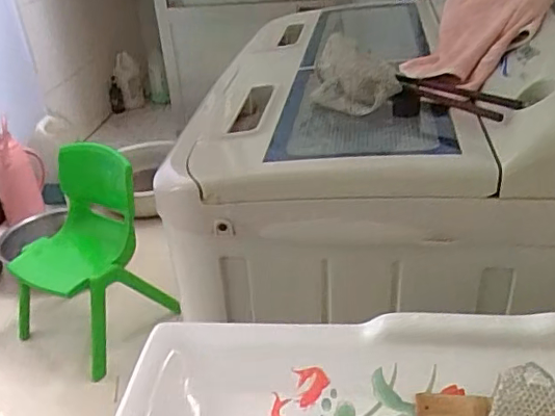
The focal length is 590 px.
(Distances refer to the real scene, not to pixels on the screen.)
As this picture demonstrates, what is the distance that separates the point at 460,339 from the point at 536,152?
17.1 centimetres

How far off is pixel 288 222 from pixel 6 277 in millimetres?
1749

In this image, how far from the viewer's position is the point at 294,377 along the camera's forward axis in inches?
18.35

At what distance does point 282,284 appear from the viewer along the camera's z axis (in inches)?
24.79

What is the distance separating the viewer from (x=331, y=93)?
0.676 meters

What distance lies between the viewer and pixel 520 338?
1.484 ft

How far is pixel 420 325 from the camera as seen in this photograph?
0.471 m

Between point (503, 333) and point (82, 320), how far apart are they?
1635 millimetres

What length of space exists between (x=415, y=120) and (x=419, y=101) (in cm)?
2.0

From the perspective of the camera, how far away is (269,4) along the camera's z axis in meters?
2.399

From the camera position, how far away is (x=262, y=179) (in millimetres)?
564

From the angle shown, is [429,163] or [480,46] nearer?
[429,163]

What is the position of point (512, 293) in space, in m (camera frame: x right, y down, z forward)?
(0.232, 0.085, 0.584)

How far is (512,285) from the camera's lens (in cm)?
57.2

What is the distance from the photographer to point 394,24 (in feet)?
4.063

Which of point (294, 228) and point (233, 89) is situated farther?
point (233, 89)

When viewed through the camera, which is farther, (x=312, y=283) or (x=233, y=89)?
(x=233, y=89)

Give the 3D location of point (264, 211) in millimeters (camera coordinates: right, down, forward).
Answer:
(-13, 4, 569)

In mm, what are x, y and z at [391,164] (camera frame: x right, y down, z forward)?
(104, -39, 539)

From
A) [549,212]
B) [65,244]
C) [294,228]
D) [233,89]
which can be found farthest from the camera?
[65,244]

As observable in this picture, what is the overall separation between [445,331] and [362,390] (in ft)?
0.266

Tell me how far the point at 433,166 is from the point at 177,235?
27.2cm

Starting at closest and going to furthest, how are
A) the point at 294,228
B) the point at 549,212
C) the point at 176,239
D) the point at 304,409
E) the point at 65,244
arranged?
1. the point at 304,409
2. the point at 549,212
3. the point at 294,228
4. the point at 176,239
5. the point at 65,244
